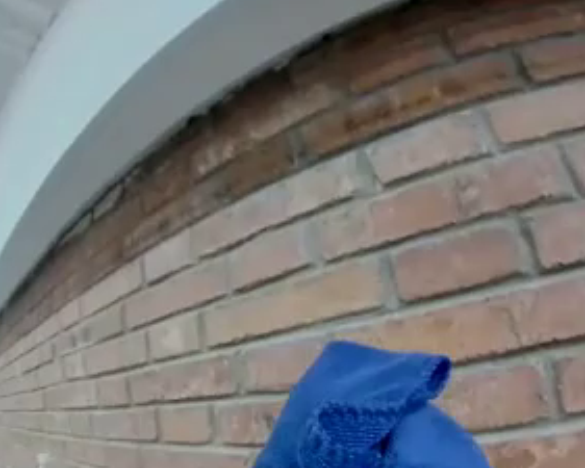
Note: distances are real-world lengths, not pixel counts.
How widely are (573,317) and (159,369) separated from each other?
1.615 ft

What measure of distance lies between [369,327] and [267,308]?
119mm

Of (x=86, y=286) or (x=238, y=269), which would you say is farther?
(x=86, y=286)

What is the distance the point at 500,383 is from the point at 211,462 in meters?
0.346

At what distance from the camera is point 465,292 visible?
240 millimetres

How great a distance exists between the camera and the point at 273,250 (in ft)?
1.170

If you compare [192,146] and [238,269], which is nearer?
[238,269]

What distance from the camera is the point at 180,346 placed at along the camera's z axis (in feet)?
1.308

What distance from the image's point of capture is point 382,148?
322 millimetres

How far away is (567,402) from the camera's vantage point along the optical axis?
0.550ft

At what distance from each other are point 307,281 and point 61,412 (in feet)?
2.332

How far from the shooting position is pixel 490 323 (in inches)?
8.70

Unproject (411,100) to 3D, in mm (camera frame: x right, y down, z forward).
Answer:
(120, -145, 321)

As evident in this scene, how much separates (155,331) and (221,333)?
0.138 metres

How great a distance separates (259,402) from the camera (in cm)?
31.1

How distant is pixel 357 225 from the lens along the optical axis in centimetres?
31.2

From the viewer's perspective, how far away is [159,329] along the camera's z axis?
0.431 metres

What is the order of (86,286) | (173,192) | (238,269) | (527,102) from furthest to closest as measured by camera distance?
1. (86,286)
2. (173,192)
3. (238,269)
4. (527,102)

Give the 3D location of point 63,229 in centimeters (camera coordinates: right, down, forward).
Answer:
(-49.6, -3.2, 63.1)

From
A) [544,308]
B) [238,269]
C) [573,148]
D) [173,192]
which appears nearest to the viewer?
[544,308]

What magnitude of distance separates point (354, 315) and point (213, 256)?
0.206 metres

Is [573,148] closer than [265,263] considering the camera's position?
Yes

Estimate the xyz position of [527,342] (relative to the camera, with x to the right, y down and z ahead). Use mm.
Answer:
(188, 78, 201)
